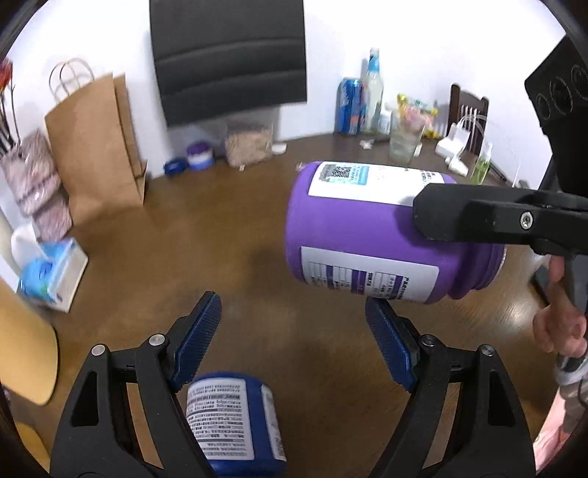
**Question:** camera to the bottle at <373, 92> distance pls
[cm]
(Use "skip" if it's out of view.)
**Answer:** 50.3 cm

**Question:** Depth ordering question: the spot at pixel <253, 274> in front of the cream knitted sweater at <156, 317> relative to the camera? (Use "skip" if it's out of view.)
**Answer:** skip

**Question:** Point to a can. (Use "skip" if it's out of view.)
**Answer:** <349, 107>

